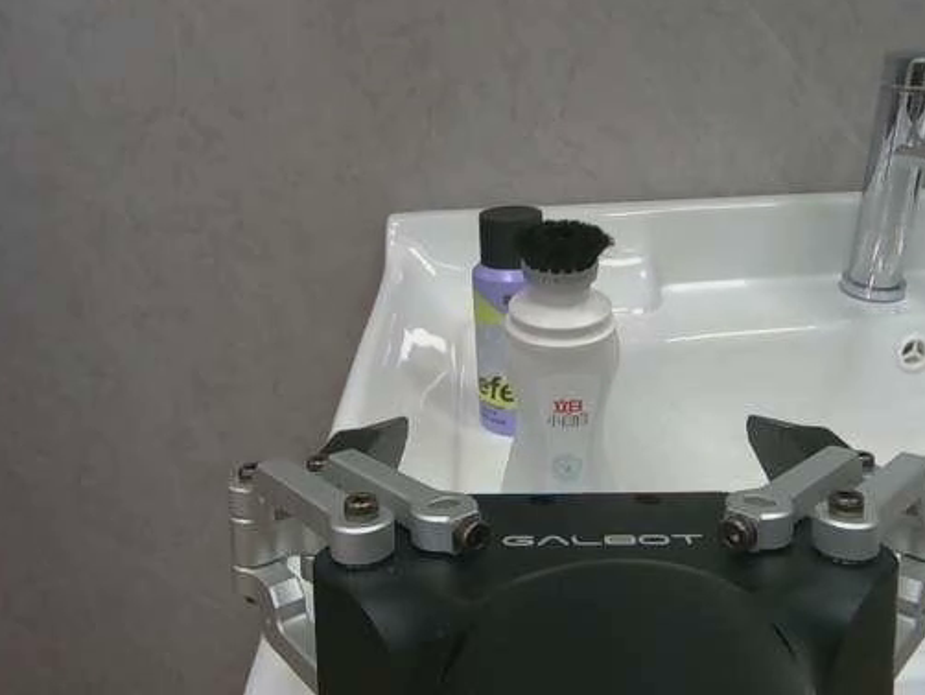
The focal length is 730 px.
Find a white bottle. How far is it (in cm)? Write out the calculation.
Location: (561, 323)
Edge pixels: (508, 377), (612, 378)
Apparent size = sqrt((612 - 508)^2 + (378 - 377)^2) = 104 px
True size ≈ 3.6 cm
Depth = focal length * true size / apparent size = 730 * 3.6 / 104 = 25.3 cm
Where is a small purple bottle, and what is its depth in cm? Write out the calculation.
Location: (498, 281)
Edge pixels: (483, 424), (512, 206)
Apparent size = sqrt((512 - 483)^2 + (424 - 206)^2) = 220 px
True size ≈ 12.1 cm
Depth = focal length * true size / apparent size = 730 * 12.1 / 220 = 40.1 cm
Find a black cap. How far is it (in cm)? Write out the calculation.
Location: (498, 244)
Edge pixels: (510, 207), (510, 268)
Apparent size = 268 - 207 = 61 px
True size ≈ 3.2 cm
Depth = focal length * true size / apparent size = 730 * 3.2 / 61 = 38.3 cm
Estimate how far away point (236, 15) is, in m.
0.539
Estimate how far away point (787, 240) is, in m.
0.616
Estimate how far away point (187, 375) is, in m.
0.627
